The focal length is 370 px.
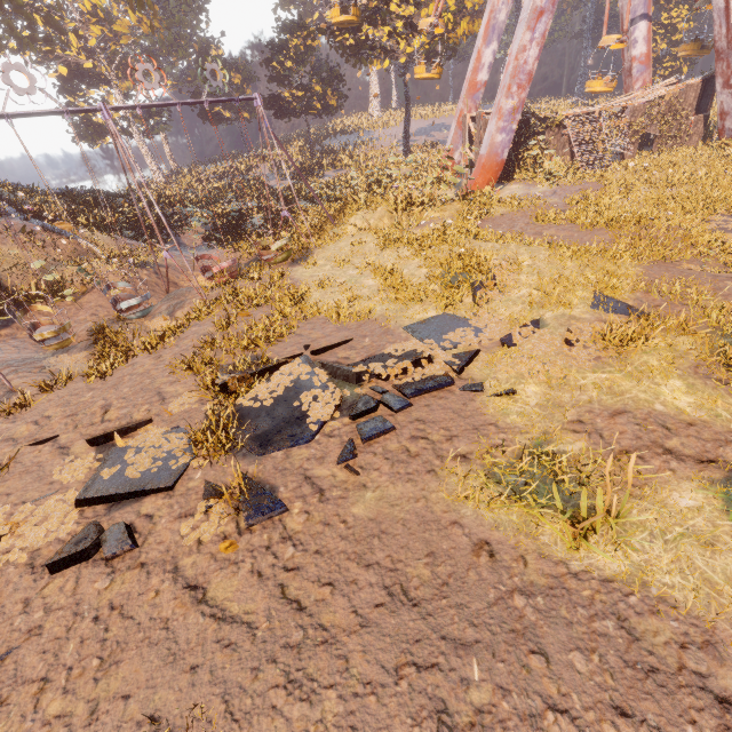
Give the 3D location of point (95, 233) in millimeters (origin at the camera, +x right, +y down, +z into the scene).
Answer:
(-12922, -6311, 17484)

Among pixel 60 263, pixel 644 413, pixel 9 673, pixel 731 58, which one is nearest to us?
pixel 9 673

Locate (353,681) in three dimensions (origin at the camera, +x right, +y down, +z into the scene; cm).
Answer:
(-11, 299, 347)

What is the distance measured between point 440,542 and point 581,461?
2504 mm

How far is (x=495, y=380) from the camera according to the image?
23.6ft

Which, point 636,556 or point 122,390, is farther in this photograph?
point 122,390

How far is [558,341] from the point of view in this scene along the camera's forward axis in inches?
304

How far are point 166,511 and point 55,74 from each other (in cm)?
5079

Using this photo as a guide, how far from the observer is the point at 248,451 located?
6.68m

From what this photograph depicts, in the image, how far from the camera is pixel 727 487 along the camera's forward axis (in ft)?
15.2

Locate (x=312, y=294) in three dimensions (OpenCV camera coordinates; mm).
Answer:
(-1788, -2403, 12305)

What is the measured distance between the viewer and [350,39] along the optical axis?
29.7 meters

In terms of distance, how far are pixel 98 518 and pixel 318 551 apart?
3777mm

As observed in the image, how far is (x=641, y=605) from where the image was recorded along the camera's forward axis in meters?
3.77

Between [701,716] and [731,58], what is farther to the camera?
[731,58]

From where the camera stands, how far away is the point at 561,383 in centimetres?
672

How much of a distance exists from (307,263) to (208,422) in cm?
964

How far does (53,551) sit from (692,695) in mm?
7828

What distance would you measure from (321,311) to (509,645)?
30.7 ft

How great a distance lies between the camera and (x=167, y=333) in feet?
38.0

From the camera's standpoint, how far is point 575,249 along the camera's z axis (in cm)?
1088

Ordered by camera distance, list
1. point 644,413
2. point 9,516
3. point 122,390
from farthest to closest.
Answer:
point 122,390 → point 9,516 → point 644,413

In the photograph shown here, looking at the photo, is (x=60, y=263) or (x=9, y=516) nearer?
(x=9, y=516)
